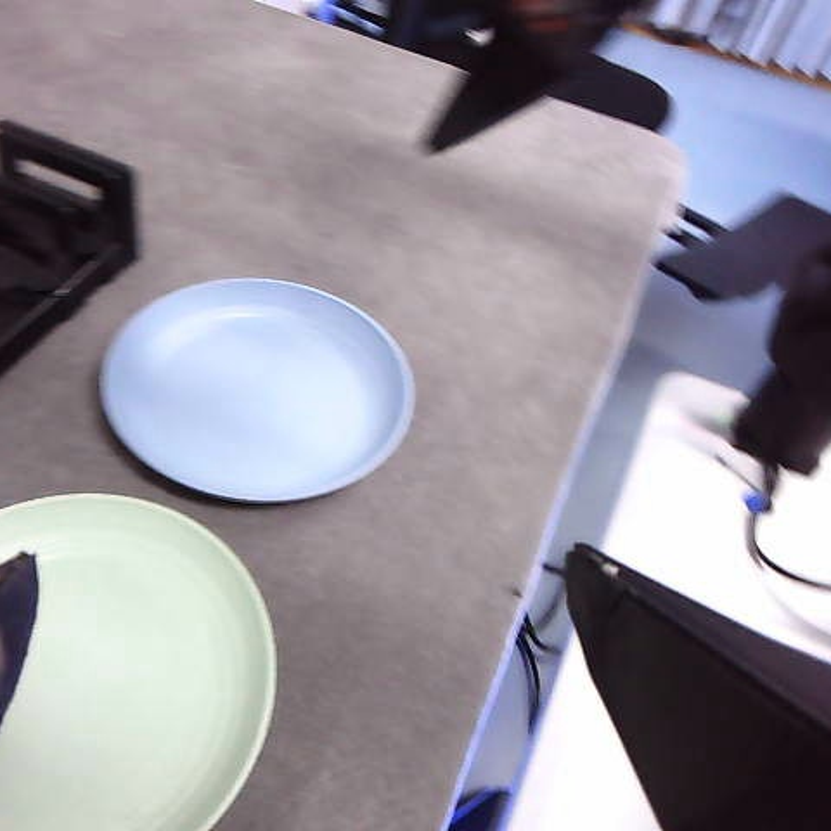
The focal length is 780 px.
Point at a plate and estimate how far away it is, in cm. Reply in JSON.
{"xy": [258, 390], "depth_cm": 53.5}
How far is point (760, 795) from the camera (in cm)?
8.7
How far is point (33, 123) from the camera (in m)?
0.732
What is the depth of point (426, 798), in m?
0.374
